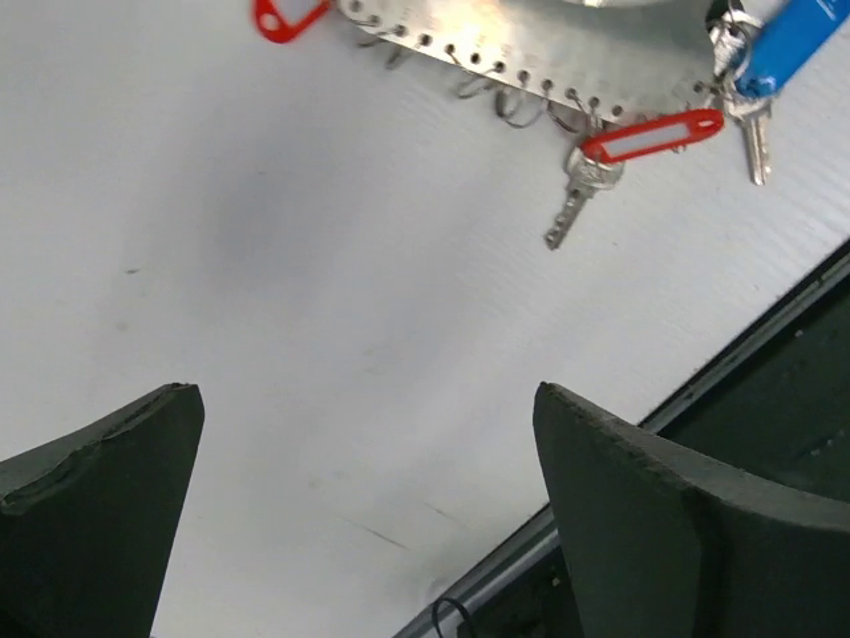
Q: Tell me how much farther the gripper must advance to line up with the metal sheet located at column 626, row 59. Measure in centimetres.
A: 14.3 centimeters.
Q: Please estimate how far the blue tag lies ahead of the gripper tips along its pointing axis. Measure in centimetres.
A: 13.8 centimeters along the approach axis.
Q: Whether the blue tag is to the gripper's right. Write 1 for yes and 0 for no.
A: 1
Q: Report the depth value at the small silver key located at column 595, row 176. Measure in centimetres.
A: Depth: 25.0 centimeters.
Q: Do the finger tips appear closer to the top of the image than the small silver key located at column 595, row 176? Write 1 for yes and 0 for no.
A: 0.
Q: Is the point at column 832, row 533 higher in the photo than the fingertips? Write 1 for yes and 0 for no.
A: 0.
